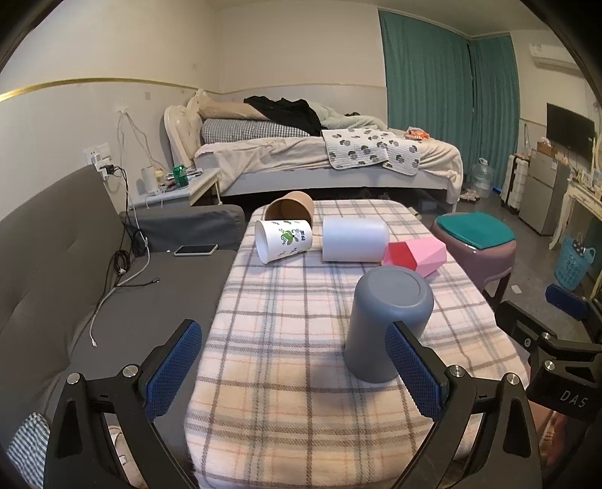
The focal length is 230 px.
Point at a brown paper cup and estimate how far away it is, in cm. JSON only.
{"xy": [289, 207], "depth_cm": 41.8}
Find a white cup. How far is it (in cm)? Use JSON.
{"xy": [356, 239], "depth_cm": 33.0}
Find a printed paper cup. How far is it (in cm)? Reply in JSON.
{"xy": [285, 239], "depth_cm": 35.4}
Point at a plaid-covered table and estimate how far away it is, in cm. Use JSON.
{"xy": [287, 338], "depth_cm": 25.5}
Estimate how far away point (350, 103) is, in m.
2.344
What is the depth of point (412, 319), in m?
0.148
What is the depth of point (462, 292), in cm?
28.0
